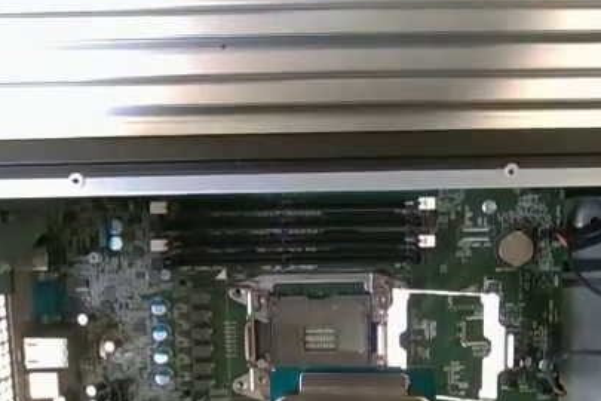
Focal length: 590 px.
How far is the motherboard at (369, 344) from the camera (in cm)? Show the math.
True span ≈ 28.5 cm
Endpoints: (71, 353), (559, 339)
Span in pixels = √((559 - 71)² + (353 - 339)²) = 488 px
Depth = focal length · true span / span in pixels = 590 · 28.5 / 488 = 34.5 cm
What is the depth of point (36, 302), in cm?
32.6
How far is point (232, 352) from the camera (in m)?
0.345
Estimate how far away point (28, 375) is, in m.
0.315
